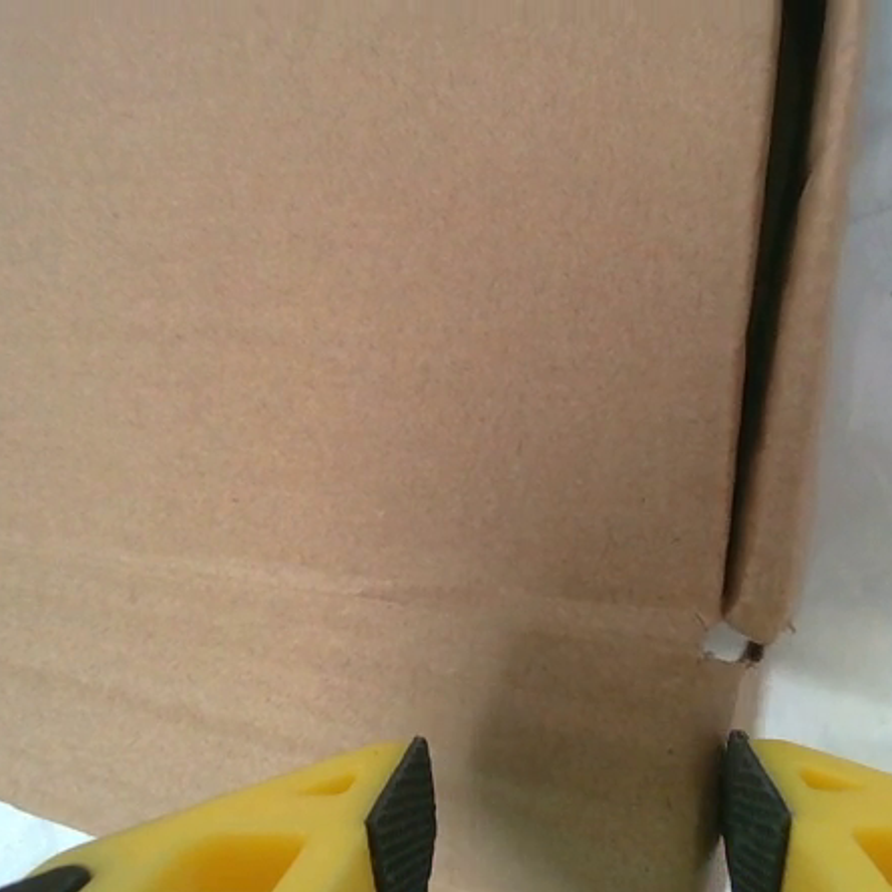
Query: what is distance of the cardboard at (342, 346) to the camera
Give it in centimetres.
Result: 12.4
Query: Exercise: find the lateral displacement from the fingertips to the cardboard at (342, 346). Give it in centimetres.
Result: left 3.6
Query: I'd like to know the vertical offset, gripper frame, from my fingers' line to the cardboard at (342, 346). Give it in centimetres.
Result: up 3.7
